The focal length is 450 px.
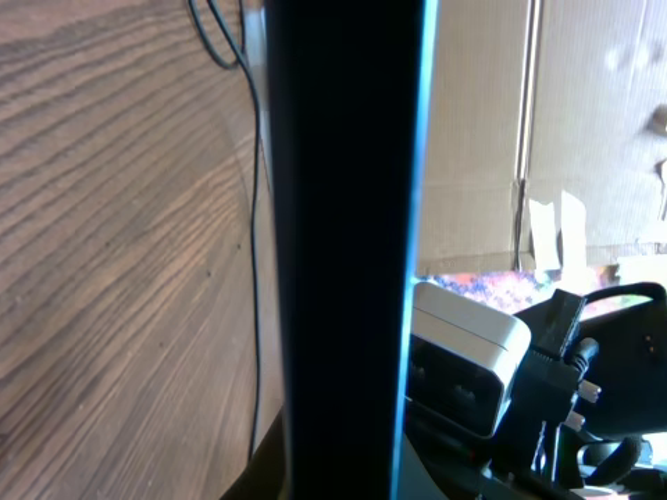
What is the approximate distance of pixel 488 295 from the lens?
1095 mm

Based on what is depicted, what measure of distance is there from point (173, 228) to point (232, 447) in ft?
0.64

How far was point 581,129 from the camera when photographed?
893mm

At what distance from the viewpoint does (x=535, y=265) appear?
1.05m

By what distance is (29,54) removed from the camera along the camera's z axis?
0.17 m

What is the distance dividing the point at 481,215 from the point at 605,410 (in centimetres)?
83.9

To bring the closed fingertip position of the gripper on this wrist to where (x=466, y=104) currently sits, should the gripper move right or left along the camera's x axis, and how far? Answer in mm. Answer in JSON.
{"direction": "right", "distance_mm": 260}

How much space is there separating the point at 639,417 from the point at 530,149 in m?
0.82

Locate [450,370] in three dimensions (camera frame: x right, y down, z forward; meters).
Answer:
(0.039, 0.040, 0.148)

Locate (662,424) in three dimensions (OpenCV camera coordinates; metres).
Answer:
(0.142, 0.075, 0.190)

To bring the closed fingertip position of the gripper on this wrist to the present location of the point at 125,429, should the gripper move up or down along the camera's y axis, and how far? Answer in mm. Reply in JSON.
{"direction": "down", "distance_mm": 54}

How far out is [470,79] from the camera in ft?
2.82

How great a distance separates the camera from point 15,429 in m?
0.15

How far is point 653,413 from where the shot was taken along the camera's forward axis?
19.0cm

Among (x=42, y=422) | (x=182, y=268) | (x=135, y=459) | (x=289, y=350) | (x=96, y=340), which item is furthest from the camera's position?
(x=182, y=268)

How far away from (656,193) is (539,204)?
0.24 meters

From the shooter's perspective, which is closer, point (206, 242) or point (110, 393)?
point (110, 393)

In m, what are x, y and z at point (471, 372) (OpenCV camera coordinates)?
(0.044, 0.039, 0.144)

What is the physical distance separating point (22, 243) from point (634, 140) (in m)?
1.05

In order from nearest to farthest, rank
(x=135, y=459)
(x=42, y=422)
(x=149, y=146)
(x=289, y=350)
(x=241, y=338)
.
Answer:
(x=289, y=350) < (x=42, y=422) < (x=135, y=459) < (x=149, y=146) < (x=241, y=338)

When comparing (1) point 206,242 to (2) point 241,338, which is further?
(2) point 241,338

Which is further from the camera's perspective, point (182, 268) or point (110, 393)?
point (182, 268)

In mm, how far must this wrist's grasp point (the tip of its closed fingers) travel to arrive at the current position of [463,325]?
68

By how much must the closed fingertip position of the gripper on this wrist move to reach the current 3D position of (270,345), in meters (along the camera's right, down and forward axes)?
(-0.071, 0.072, 0.409)

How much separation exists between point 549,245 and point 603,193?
15.6 cm

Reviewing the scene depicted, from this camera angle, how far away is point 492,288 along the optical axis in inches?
42.64

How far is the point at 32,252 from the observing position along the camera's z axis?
0.551 feet
